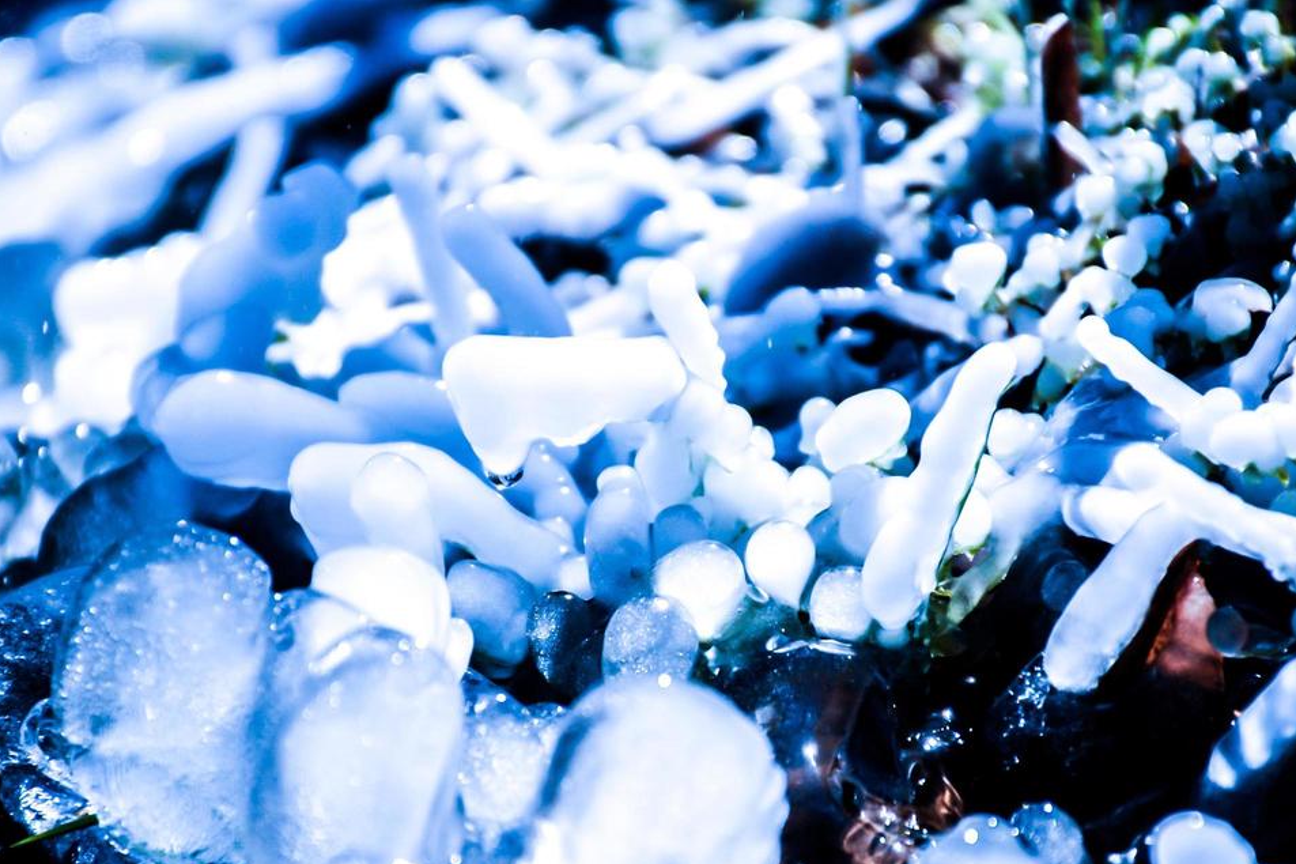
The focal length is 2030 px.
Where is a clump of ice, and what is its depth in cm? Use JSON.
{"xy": [167, 689], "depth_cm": 17.0}
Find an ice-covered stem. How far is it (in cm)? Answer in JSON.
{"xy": [127, 161], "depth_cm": 27.7}
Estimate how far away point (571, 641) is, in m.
0.19
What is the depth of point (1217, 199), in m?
0.21
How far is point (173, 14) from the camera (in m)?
0.31
